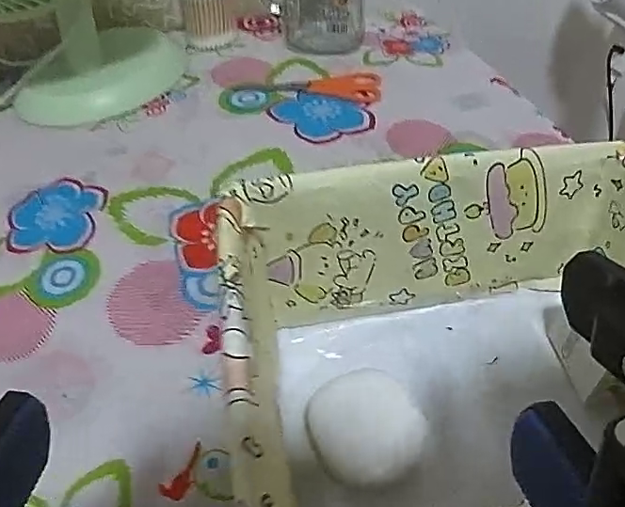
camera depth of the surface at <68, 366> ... 28.5cm
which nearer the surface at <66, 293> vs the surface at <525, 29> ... the surface at <66, 293>
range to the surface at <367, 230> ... 24.8cm
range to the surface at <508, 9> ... 72.5cm
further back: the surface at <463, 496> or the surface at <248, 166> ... the surface at <248, 166>
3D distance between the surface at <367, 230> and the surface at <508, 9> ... 63.1cm
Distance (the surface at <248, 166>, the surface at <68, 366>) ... 19.0cm
